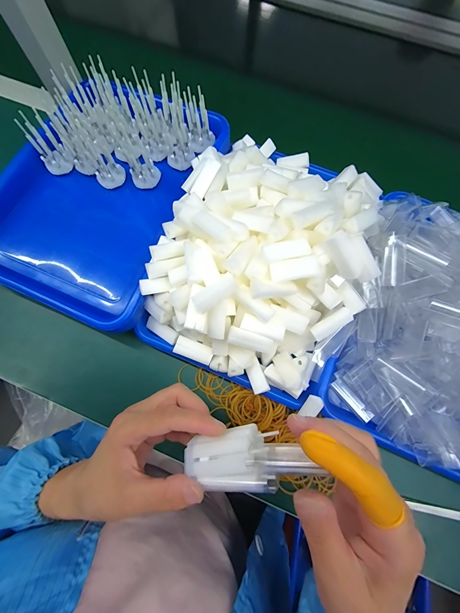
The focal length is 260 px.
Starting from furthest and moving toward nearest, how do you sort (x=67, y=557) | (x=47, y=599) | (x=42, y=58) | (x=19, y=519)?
(x=42, y=58) > (x=19, y=519) > (x=67, y=557) > (x=47, y=599)

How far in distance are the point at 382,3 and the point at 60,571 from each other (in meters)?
1.962

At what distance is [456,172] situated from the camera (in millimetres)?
1546

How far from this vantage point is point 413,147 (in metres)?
1.561

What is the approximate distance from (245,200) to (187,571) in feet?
1.215

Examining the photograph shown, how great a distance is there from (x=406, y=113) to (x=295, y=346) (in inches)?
72.10

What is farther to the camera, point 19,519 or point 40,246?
point 40,246

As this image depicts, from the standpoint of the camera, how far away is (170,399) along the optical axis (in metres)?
0.225

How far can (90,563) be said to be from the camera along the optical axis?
200mm

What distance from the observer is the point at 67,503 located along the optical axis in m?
0.211

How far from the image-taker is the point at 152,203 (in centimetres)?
40.3

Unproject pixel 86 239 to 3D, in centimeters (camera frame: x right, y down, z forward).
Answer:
(-22.3, -10.5, 41.3)

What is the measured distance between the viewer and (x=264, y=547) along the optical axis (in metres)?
0.331

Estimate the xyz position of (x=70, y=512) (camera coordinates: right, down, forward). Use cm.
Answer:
(-12.5, 16.2, 20.8)

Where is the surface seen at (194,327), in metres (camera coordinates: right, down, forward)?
(-0.035, 0.021, 0.262)

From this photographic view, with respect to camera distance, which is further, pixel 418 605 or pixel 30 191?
pixel 418 605

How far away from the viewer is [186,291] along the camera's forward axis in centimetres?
27.1

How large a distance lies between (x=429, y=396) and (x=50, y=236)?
1.740 ft

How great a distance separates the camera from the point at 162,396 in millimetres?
227

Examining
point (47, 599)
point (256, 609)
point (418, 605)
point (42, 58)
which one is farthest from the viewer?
point (418, 605)

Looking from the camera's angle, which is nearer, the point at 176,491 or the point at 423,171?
the point at 176,491

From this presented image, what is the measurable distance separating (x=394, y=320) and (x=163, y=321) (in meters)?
0.256

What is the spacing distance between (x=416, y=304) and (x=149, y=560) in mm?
351
